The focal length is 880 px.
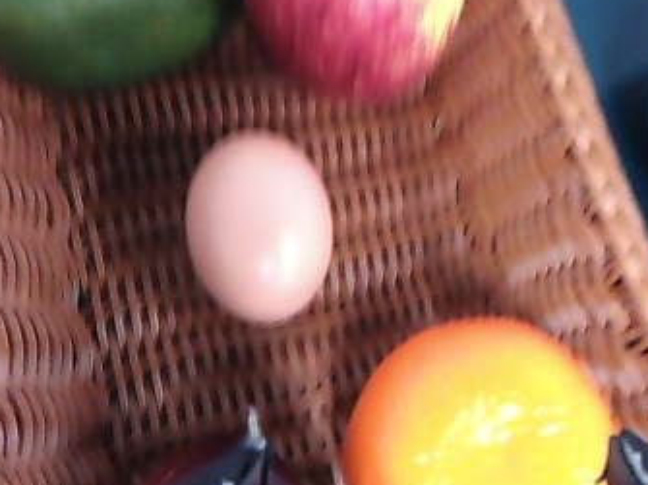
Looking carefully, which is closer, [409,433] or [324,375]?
[409,433]

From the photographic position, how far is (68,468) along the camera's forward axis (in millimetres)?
250

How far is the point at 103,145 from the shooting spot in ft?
1.002

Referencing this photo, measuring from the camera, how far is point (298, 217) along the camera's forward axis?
0.263m

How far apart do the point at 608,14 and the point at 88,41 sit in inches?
8.07

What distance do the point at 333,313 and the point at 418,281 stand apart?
0.032 metres

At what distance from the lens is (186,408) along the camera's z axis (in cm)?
28.3

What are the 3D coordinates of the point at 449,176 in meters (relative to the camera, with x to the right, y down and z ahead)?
(0.045, -0.024, 0.315)

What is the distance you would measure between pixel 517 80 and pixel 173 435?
158 millimetres

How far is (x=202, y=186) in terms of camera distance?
26.9 cm

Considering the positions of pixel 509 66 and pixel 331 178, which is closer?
pixel 509 66

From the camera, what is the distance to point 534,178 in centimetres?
28.3

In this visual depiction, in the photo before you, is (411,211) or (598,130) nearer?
(598,130)

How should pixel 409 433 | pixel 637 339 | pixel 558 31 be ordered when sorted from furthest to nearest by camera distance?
pixel 558 31 → pixel 637 339 → pixel 409 433

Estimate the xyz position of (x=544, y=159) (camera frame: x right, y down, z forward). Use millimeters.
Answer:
(71, -27, 279)

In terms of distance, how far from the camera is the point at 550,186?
277mm

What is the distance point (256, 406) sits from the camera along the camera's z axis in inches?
11.22

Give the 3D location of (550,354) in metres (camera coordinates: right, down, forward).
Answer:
(0.063, 0.032, 0.240)

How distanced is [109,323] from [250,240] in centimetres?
6.1

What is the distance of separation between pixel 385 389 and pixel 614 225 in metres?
0.086

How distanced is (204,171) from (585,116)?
4.69 inches

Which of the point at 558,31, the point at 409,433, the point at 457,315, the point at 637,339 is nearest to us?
the point at 409,433

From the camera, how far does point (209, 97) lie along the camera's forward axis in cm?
31.5
